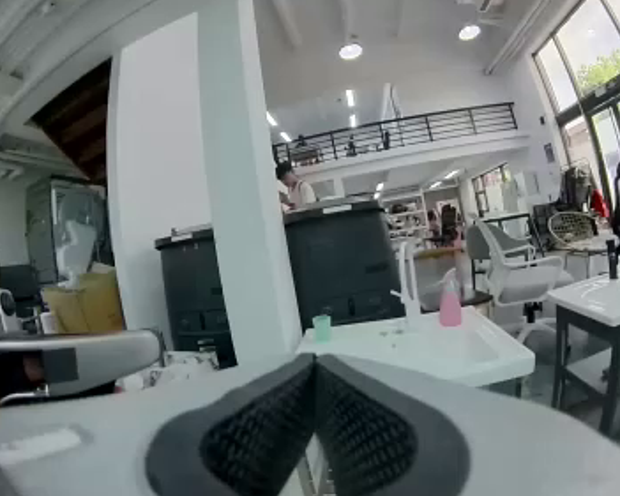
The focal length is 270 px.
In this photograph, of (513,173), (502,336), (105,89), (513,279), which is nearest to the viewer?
(502,336)

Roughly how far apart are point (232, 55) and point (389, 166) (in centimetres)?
602.6

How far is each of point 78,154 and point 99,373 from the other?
3441 mm

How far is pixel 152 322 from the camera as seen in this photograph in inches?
57.97

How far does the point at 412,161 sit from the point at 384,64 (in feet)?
8.423

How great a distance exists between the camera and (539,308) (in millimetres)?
1322

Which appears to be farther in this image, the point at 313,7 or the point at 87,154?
the point at 313,7

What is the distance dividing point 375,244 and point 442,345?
1.855ft

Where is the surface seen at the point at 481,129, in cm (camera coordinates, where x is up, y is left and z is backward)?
(289.6, -431.8, -560.4)

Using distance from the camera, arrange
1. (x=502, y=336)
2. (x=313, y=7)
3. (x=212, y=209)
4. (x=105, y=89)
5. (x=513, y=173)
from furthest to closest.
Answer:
(x=513, y=173)
(x=313, y=7)
(x=105, y=89)
(x=212, y=209)
(x=502, y=336)

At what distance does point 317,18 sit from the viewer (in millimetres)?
4616

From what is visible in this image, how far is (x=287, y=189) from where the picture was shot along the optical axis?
265.1 cm

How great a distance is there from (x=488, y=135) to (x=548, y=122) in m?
1.487

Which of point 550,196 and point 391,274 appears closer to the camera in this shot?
point 391,274

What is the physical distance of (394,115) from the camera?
20.377 feet

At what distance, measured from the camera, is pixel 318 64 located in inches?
227.29

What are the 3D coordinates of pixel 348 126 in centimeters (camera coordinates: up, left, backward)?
(323.7, -104.2, -660.0)

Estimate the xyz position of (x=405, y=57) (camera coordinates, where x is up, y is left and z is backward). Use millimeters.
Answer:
(4712, -2398, -5458)

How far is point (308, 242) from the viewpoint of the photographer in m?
1.238

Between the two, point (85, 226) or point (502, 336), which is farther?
point (85, 226)

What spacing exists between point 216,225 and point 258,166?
0.275 meters

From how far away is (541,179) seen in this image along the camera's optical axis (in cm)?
510.9

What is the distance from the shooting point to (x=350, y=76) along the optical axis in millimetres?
5746
